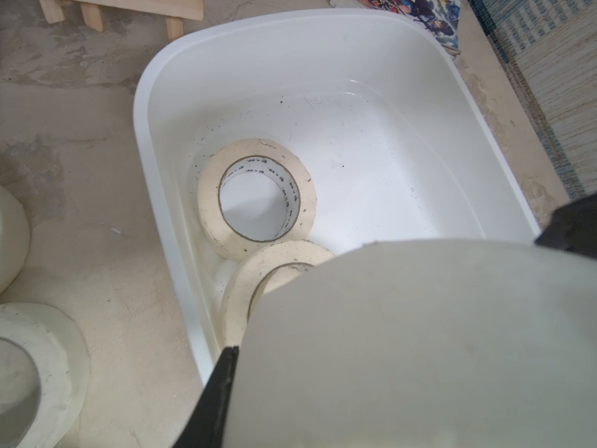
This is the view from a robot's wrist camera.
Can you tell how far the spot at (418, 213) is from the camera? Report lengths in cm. 34.3
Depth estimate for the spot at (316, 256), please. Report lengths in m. 0.209
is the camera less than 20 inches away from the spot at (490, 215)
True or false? true
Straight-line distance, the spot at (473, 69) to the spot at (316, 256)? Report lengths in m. 0.451
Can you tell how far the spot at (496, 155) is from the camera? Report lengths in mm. 286
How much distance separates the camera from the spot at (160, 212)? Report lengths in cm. 15.3
